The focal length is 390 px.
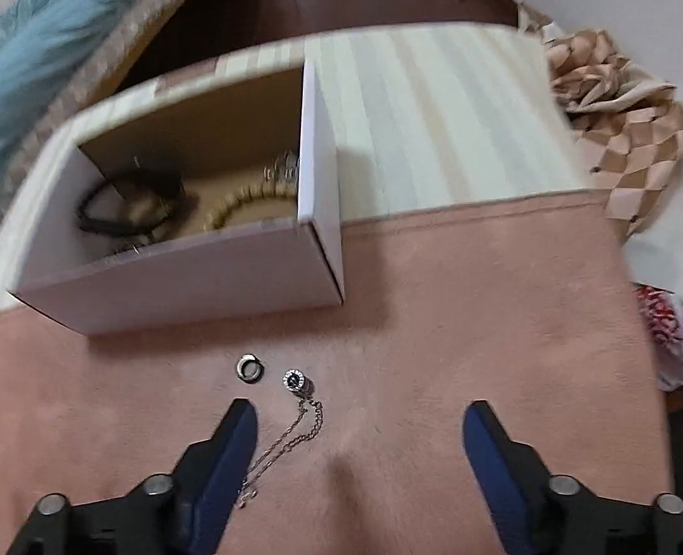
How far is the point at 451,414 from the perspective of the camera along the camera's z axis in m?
0.16

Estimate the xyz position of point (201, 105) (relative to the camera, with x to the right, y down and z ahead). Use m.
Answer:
(-0.085, -0.105, 0.211)

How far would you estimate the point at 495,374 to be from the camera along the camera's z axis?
16.4 centimetres

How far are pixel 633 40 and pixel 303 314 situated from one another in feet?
3.00

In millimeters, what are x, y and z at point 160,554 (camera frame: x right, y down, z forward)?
(-33, 49, 51)

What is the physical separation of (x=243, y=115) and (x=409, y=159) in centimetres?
10.7

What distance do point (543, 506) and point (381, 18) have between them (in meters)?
1.57

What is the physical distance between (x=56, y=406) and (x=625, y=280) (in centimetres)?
35.5

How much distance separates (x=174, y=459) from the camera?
0.17 meters

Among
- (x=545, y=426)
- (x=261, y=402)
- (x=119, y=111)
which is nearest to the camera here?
(x=545, y=426)

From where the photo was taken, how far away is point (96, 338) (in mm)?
217

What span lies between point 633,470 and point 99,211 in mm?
356

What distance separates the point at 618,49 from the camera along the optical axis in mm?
616

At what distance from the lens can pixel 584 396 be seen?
14.9cm

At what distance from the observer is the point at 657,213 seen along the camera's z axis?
1.547 feet

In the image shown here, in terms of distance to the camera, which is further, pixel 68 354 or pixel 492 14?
pixel 492 14

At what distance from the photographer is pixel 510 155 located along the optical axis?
0.736 feet

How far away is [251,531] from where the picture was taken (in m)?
0.15

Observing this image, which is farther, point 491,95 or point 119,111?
point 119,111

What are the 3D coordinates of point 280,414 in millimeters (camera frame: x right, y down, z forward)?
(-29, 64, 174)

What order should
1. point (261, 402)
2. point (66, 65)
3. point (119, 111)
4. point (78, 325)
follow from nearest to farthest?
point (261, 402) < point (78, 325) < point (119, 111) < point (66, 65)

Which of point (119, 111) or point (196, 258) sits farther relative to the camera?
point (119, 111)

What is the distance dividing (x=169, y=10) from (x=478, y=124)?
1061 millimetres
